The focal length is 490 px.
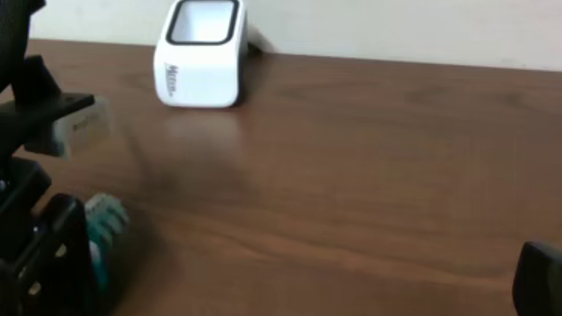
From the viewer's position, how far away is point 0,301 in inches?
3.54

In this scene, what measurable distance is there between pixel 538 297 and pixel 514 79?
508mm

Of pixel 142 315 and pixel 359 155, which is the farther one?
pixel 359 155

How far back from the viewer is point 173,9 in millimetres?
519

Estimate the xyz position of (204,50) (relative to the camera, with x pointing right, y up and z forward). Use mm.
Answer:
(-76, 106, 477)

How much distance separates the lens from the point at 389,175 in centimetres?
41.0

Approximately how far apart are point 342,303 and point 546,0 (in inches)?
16.16

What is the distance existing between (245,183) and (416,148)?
6.10 inches

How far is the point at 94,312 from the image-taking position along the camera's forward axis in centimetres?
29.1

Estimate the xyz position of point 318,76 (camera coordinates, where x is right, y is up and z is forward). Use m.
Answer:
(0.042, 0.094, 0.565)

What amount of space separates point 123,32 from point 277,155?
353 mm

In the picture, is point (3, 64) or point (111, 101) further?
point (111, 101)

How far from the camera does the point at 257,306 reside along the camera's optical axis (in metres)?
0.306

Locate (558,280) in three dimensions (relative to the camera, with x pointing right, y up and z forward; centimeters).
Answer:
(4.6, -2.0, 8.6)

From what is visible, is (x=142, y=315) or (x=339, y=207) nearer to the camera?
(x=142, y=315)

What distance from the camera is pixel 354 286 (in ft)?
1.041

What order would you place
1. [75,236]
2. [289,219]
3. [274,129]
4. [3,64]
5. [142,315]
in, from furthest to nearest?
[274,129]
[289,219]
[142,315]
[75,236]
[3,64]

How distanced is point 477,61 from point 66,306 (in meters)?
0.500

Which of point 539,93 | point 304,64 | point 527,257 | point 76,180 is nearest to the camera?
point 527,257

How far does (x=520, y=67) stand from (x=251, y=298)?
16.99 inches

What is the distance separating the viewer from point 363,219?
1.205 ft

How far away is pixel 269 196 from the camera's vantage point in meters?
0.390

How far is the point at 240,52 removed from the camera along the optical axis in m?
0.493
